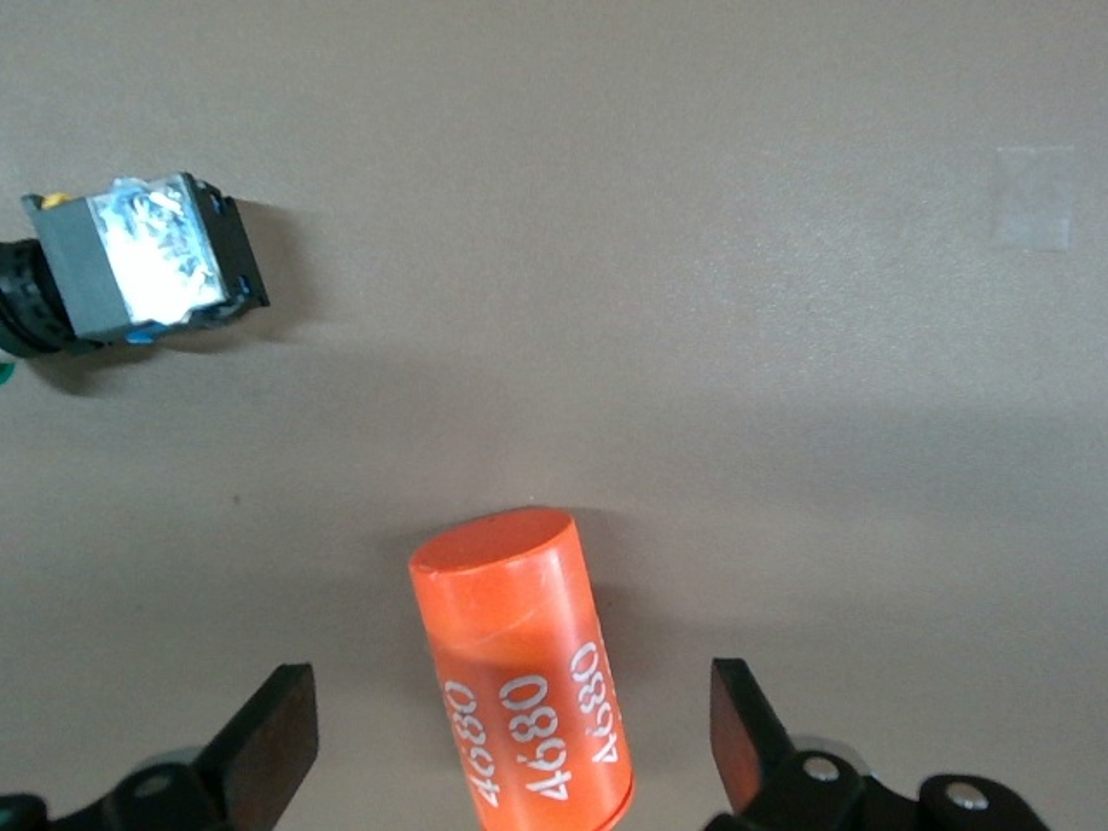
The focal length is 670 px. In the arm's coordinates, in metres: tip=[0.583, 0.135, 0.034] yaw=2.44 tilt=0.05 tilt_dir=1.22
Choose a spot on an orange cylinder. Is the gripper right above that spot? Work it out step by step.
Orange cylinder: pixel (502, 584)
Spot straight below the gripper: (517, 672)
Error right in the image ≈ -0.004 m
Error up in the image ≈ 0.023 m
Image right, in the arm's axes = (cos(yaw), sin(yaw)) = (cos(2.44), sin(2.44)) = (-0.764, 0.645)
Image up, in the arm's axes = (-sin(yaw), cos(yaw)) = (-0.645, -0.764)
Move = error right × image right + error up × image up = -0.004 × (-0.764, 0.645) + 0.023 × (-0.645, -0.764) = (-0.012, -0.020) m
Goal = tip + move = (0.583, 0.135) + (-0.012, -0.020) = (0.571, 0.115) m
Length of the move = √((-0.012)² + (-0.020)²) = 0.023 m
Lined up (within 0.02 m)? 0.023 ≥ 0.02, so no
